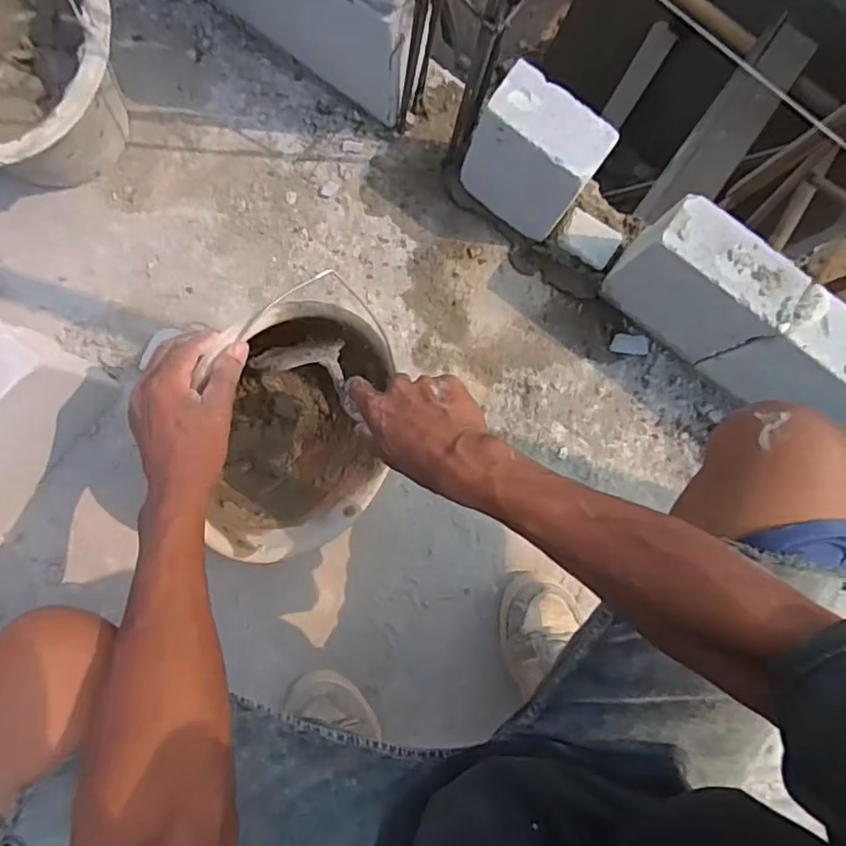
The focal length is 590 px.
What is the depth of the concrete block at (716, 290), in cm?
71.8
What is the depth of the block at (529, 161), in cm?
71.7
